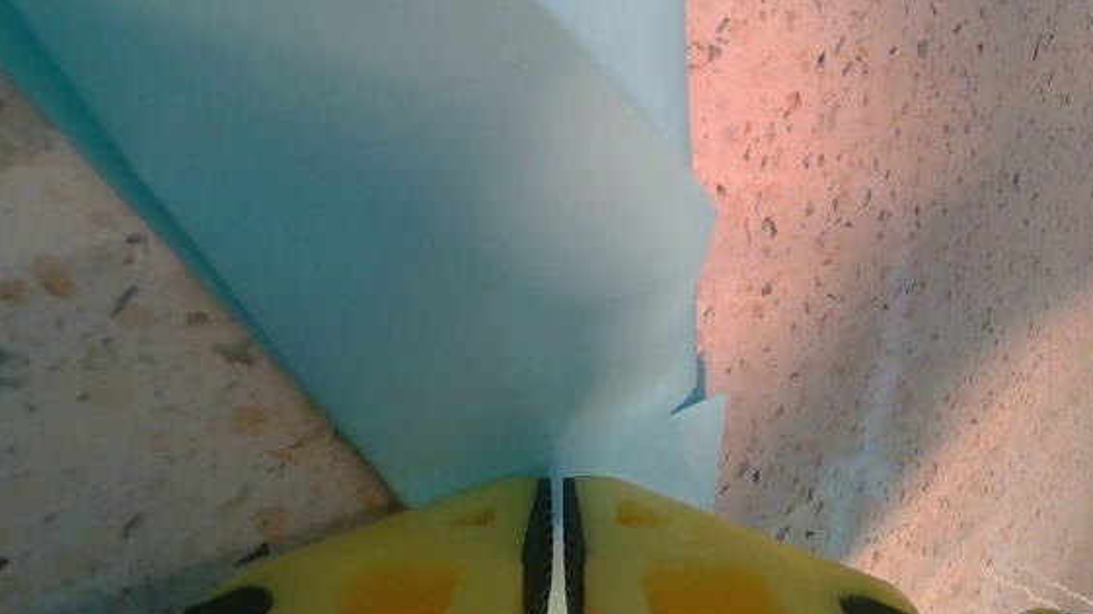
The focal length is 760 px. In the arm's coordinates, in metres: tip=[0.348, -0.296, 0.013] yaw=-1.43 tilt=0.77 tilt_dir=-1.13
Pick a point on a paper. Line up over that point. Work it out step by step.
Paper: pixel (408, 154)
Spot straight below the gripper: (546, 504)
Gap right in the picture ≈ -0.018 m
Gap up in the picture ≈ 0.046 m
Picture right, in the arm's axes = (cos(yaw), sin(yaw)) = (cos(-1.43), sin(-1.43)) = (0.140, -0.990)
Picture up, in the arm's axes = (-sin(yaw), cos(yaw)) = (0.990, 0.140)
Move = gap right × picture right + gap up × picture up = -0.018 × (0.140, -0.990) + 0.046 × (0.990, 0.140) = (0.043, 0.024) m
Goal = tip + move = (0.348, -0.296) + (0.043, 0.024) = (0.391, -0.272) m
Distance to move = √(0.043² + 0.024²) = 0.049 m
Lined up before the move (within 0.02 m)? 0.049 ≥ 0.02, so no
